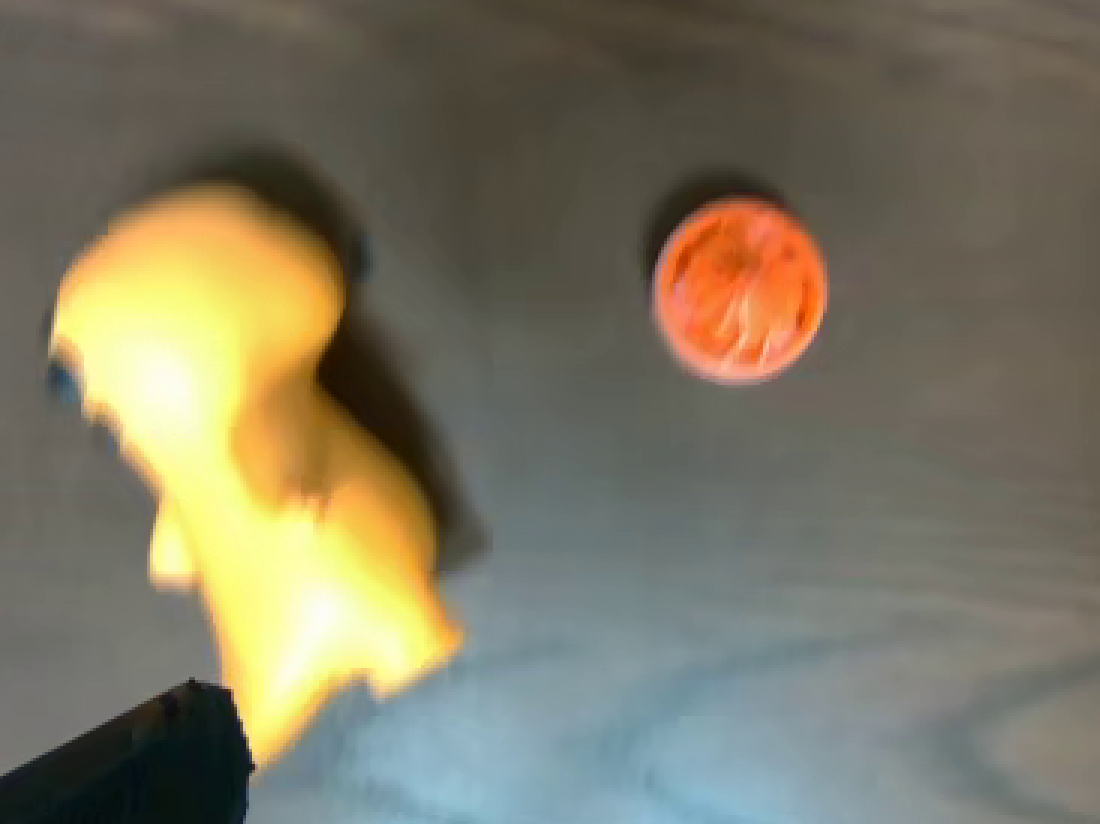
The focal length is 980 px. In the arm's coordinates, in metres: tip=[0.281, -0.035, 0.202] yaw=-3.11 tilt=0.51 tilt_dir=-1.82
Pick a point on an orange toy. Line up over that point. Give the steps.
Orange toy: pixel (740, 266)
Spot straight below the gripper: (582, 523)
Gap right in the image: about 0.044 m
Gap up in the image: about 0.079 m
Image right, in the arm's axes = (cos(yaw), sin(yaw)) = (cos(-3.11), sin(-3.11)) = (-1.000, -0.032)
Image up, in the arm's axes = (-sin(yaw), cos(yaw)) = (0.032, -1.000)
Move = gap right * image right + gap up * image up = 0.044 * (-1.000, -0.032) + 0.079 * (0.032, -1.000) = (-0.041, -0.080) m
Goal = tip + move = (0.281, -0.035) + (-0.041, -0.080) = (0.240, -0.115) m
Length of the move = sqrt((-0.041)^2 + (-0.080)^2) = 0.090 m
Lined up before the move (within 0.02 m)? 0.090 >= 0.02, so no
